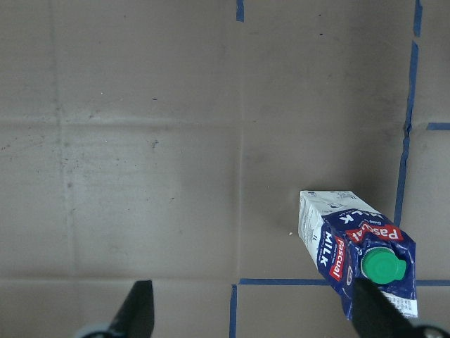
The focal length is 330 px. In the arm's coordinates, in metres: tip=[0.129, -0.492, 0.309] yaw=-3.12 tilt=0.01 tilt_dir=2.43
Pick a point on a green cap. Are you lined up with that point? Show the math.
Green cap: at (382, 267)
Going straight down, the gripper lands at: (235, 187)
Gap right in the image ≈ 0.122 m
Gap up in the image ≈ -0.045 m
Image right, in the arm's axes = (cos(yaw), sin(yaw)) = (cos(-3.12), sin(-3.12)) = (-1.000, -0.022)
Image up, in the arm's axes = (-sin(yaw), cos(yaw)) = (0.022, -1.000)
Move = gap right × image right + gap up × image up = 0.122 × (-1.000, -0.022) + (-0.045) × (0.022, -1.000) = (-0.123, 0.042) m
Goal = tip + move = (0.129, -0.492) + (-0.123, 0.042) = (0.006, -0.450) m
Distance to move = √((-0.123)² + 0.042²) = 0.130 m
Lined up (within 0.02 m)? 0.130 ≥ 0.02, so no
